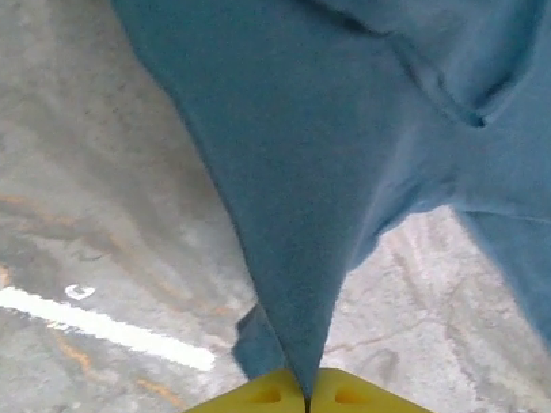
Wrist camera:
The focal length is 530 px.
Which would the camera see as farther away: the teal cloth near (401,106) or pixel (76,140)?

teal cloth near (401,106)

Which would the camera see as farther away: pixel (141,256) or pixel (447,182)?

pixel (447,182)

